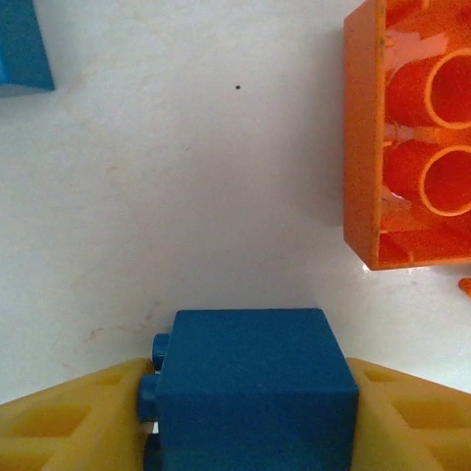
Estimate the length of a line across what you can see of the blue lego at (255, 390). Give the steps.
Real size ≈ 4.4 cm
Edges: (139, 390), (357, 390)
Size in the image = 357 − 139 = 218 px
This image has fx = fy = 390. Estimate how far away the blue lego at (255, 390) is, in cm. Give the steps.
Distance from the camera = focal length × real size / size in the image = 390 × 4.4 / 218 = 7.9 cm
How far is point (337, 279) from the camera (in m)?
0.099
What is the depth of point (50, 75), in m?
0.083
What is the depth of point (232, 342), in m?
0.087
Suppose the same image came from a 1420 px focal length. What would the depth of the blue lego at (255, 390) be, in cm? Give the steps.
Distance from the camera = focal length × real size / size in the image = 1420 × 4.4 / 218 = 28.7 cm
